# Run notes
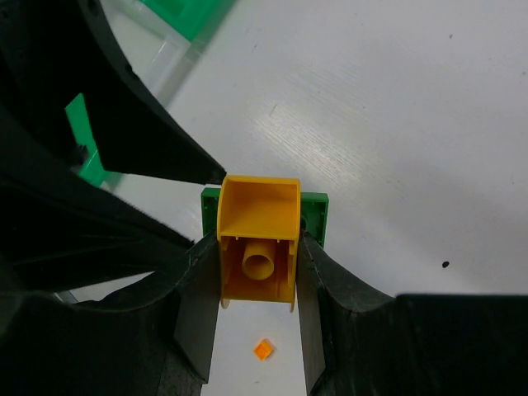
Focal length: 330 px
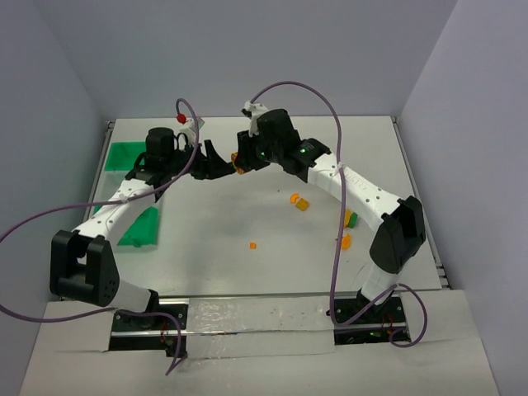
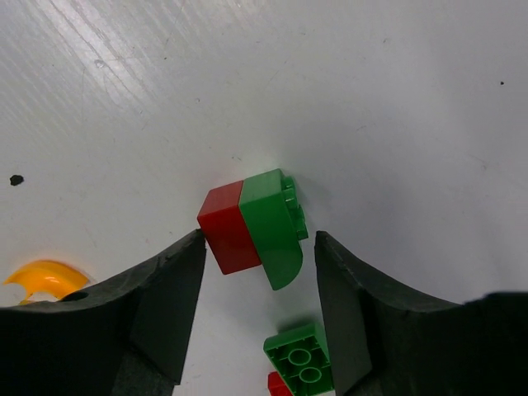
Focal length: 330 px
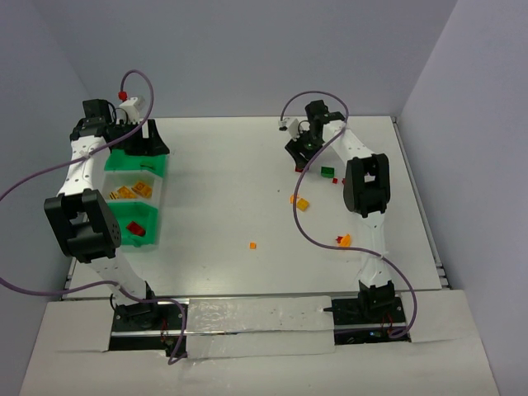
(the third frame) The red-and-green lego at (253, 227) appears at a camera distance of 14cm.
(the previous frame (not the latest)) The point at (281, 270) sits 14cm from the camera.
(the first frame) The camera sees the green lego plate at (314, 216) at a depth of 16cm.
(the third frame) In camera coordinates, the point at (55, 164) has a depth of 16cm.
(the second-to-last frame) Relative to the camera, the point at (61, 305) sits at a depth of 7cm.
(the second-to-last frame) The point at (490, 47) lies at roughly 14cm from the camera.
